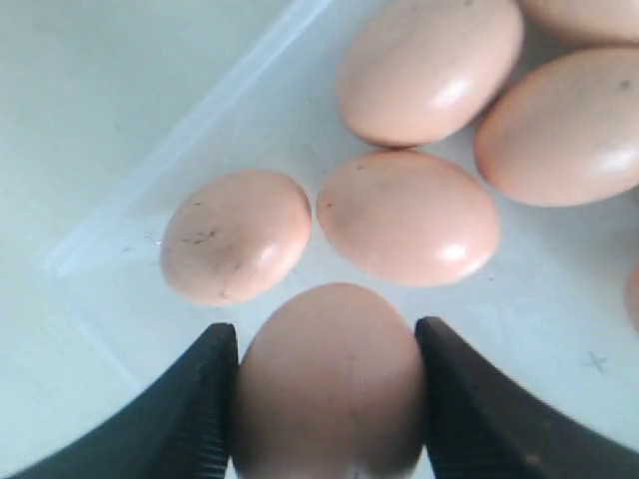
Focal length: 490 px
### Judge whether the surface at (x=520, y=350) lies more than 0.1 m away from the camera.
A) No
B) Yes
B)

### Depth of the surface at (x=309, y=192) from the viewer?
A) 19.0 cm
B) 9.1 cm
A)

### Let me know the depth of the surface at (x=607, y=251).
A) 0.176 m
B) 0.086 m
A)

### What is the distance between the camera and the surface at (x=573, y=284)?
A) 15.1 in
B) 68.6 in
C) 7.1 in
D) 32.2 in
C)

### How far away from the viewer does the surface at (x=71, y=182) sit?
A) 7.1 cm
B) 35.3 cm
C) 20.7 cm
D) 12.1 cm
C)

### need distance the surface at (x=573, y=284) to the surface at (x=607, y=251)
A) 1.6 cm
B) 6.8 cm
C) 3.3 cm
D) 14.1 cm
A)

